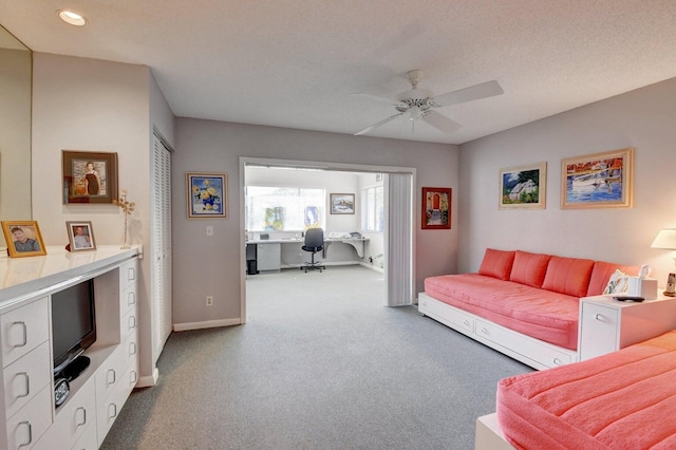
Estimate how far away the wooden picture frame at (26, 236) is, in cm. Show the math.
Edges: (0, 221), (46, 254)
True size ~ 31.8 cm
Apparent size = sqrt((46 - 0)**2 + (254 - 221)**2) = 57 px
Focal length ~ 310 px
Distance from the camera = focal length * true size / apparent size = 310 * 31.8 / 57 = 172.9 cm
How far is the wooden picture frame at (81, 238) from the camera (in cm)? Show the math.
Edges: (81, 220), (81, 251)
True size ~ 20.0 cm
Apparent size = 251 - 220 = 31 px
Distance from the camera = focal length * true size / apparent size = 310 * 20.0 / 31 = 200.0 cm
